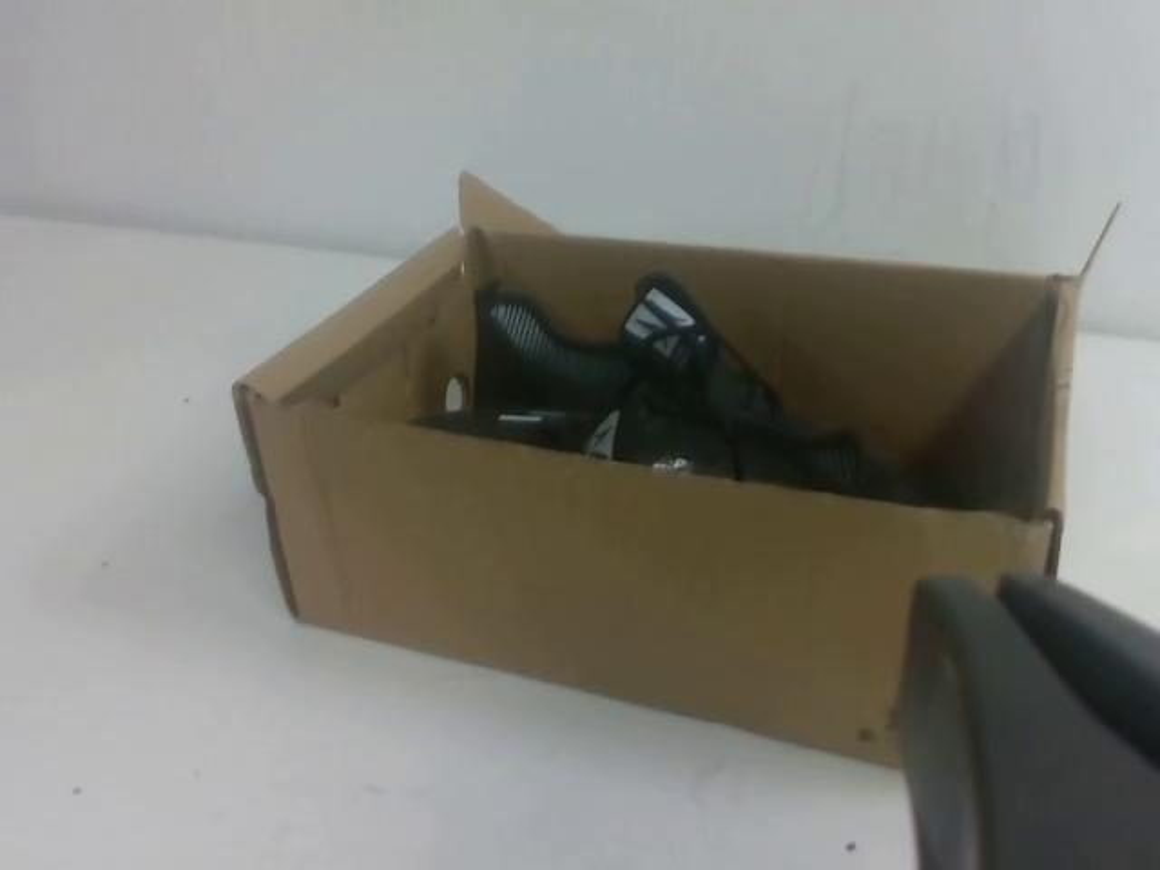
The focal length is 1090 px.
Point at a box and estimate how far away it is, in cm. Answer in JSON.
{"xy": [747, 606], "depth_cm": 40.2}
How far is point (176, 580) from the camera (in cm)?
55.9
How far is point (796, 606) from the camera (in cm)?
39.2
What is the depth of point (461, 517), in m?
0.438
